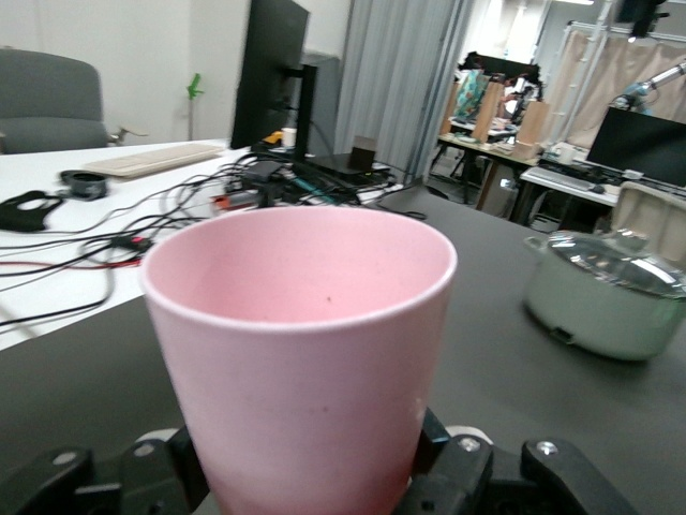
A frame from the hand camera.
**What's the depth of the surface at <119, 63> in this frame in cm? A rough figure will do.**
211 cm

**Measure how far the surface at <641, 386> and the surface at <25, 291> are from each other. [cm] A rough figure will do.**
90 cm

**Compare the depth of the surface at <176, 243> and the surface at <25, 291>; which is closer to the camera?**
the surface at <176, 243>

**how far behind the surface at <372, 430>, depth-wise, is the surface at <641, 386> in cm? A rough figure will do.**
55 cm

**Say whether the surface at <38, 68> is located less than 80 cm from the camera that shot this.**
no

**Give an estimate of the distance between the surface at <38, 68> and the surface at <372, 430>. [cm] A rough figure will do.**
217 cm

